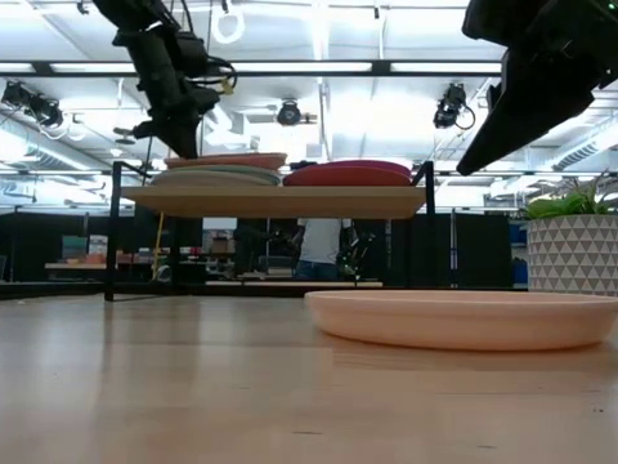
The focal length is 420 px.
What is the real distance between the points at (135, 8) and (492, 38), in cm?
53.2
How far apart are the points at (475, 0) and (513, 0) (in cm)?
2.6
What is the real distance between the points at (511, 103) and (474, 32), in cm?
8.9
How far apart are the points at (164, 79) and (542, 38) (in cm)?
55.7
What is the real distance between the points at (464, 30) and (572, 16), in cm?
12.3
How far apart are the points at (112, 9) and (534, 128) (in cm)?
62.6
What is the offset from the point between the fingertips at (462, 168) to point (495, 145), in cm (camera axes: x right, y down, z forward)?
1.2, -1.1, -3.4
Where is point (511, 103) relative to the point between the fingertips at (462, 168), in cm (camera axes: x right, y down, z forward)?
2.0, -3.7, -4.1
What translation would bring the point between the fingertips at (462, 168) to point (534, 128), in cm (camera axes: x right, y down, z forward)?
3.3, -1.9, -4.7
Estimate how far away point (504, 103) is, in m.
0.281
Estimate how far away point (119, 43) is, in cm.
63.0
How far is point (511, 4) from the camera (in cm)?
28.7
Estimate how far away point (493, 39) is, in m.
0.333
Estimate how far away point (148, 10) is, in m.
0.628
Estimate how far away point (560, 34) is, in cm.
22.0
